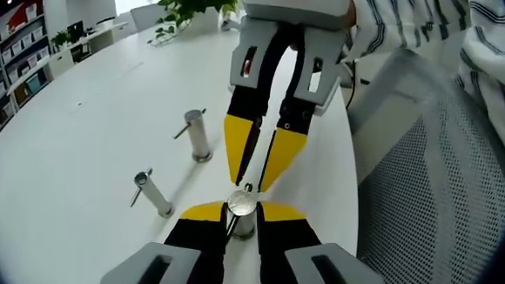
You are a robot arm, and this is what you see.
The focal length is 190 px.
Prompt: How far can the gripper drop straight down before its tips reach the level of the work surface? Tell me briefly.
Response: To bring its tips level with the work surface, the hand must descend 2.3 in.

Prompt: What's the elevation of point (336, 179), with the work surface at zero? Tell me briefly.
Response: Point (336, 179) is 0.0 in above the work surface.

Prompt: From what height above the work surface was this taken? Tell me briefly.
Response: The lens's height over the work surface is 7.0 in.

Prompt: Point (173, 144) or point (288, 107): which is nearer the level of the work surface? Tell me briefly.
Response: Of point (173, 144) and point (288, 107), point (173, 144) is lower.

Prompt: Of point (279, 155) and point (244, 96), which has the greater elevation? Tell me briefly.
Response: The one that's higher is point (244, 96).

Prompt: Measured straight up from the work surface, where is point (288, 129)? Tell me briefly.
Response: Relative to the work surface, the height of point (288, 129) is 3.9 in.

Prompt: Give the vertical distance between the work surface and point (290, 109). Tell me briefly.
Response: Relative to the work surface, the height of point (290, 109) is 4.3 in.

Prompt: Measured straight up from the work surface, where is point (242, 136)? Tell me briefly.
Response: Measured up from the work surface, point (242, 136) is at 3.6 in.

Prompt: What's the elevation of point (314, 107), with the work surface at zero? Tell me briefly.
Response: Relative to the work surface, the height of point (314, 107) is 4.4 in.

